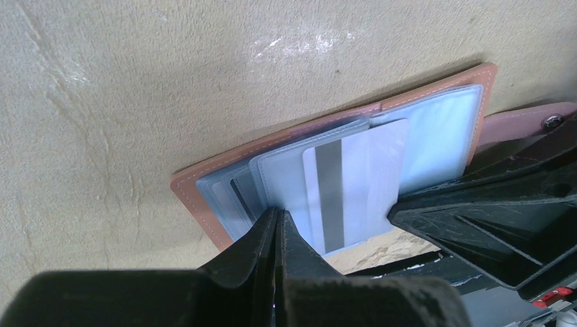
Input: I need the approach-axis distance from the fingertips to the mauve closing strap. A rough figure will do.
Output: 51 millimetres
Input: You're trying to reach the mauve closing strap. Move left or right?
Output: right
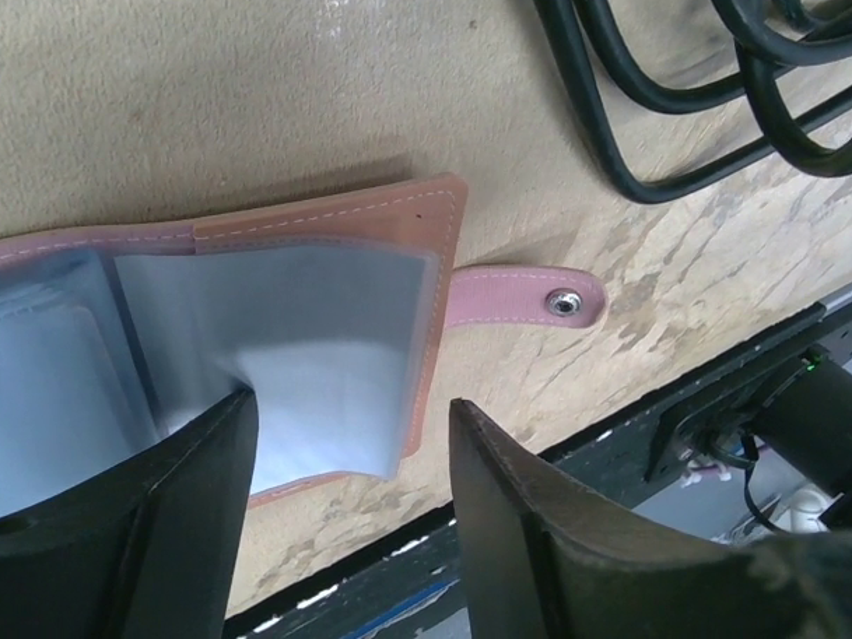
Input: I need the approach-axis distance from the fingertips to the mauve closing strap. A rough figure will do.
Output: 43 millimetres
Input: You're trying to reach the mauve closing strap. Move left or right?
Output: right
